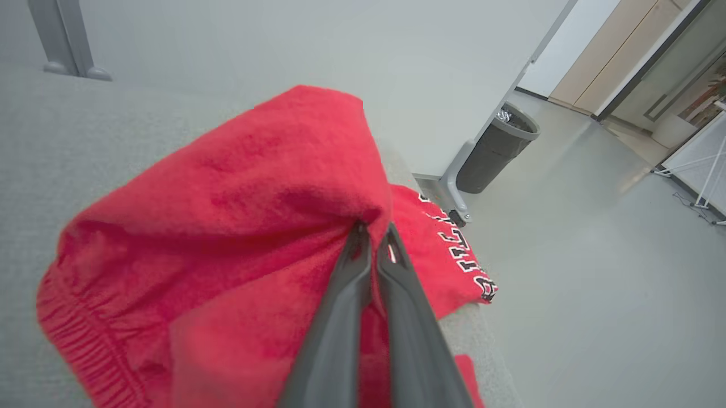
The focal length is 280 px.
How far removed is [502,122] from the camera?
2.994 ft

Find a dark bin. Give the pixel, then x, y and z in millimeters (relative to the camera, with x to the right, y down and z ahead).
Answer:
[497, 147], at (468, -195, 973)

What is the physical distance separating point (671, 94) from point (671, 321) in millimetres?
3569

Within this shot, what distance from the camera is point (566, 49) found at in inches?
98.73

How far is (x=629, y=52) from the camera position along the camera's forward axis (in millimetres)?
2687

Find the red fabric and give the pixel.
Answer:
[239,226]

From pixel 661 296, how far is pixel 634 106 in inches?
127.22

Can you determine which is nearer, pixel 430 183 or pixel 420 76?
pixel 420 76

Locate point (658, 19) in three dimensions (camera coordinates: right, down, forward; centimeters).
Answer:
(278.2, -174.1, 243.8)

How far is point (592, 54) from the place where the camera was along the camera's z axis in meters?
2.61

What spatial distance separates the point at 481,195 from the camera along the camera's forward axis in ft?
4.05

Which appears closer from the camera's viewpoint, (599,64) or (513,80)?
(513,80)

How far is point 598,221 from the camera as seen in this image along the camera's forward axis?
142.6 centimetres

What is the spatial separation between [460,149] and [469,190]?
313mm

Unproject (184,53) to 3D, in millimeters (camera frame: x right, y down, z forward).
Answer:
(-355, -299, 543)

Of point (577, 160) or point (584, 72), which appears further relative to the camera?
point (584, 72)

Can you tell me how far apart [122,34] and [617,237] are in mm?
2013

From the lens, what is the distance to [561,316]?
2.906 ft

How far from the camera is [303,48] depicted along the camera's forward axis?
58.7 cm
